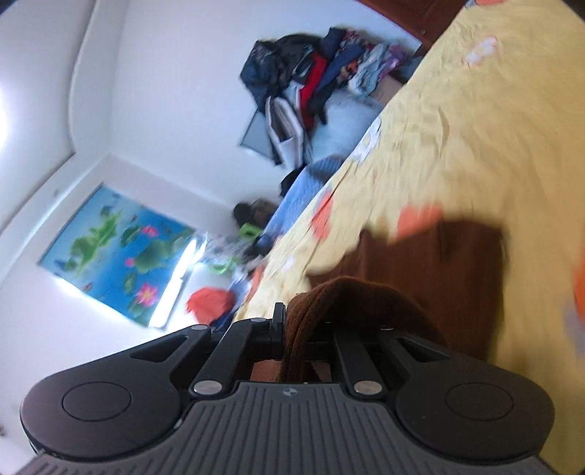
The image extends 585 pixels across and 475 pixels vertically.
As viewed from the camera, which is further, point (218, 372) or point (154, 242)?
point (154, 242)

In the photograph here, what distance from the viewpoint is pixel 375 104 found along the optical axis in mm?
1648

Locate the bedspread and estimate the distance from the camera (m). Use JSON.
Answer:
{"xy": [475, 139], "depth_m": 0.206}

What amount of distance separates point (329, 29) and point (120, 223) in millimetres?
2741

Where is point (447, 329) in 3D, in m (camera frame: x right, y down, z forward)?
(0.113, 0.059, 0.165)

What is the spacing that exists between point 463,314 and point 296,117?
5.988ft

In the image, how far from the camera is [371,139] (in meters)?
0.479

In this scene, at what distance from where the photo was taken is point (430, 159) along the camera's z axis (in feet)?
0.904

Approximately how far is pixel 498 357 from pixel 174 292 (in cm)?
269.6

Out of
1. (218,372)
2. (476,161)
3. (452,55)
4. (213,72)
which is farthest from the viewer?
(213,72)

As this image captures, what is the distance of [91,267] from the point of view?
216.4 cm

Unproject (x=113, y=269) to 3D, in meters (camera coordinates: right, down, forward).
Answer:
(-1.728, 0.222, 2.280)

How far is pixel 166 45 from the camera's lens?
1.889 m

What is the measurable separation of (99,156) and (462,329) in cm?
386.5

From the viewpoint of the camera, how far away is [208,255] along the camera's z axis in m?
2.687

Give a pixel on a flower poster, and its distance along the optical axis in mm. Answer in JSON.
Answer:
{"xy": [116, 251], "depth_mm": 2384}

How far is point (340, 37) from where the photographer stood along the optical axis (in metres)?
1.535

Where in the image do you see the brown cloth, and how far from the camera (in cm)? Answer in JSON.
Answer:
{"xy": [452, 277], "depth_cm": 18.1}

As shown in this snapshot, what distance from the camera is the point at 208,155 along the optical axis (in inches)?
111.86

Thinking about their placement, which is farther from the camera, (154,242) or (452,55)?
(154,242)
